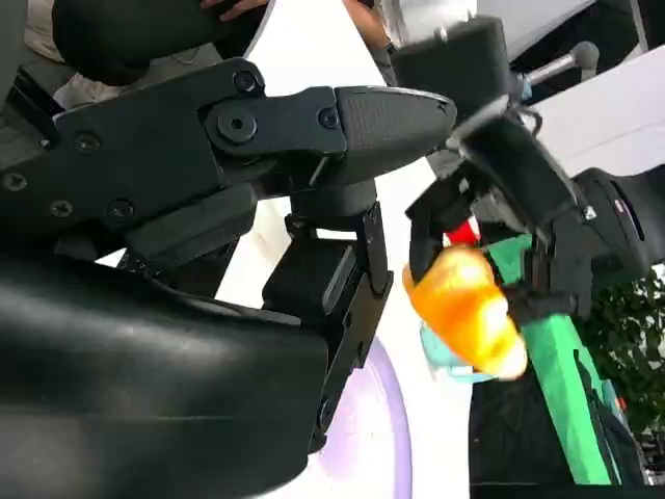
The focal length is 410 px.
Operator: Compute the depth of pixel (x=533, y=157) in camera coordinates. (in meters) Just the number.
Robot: 0.223
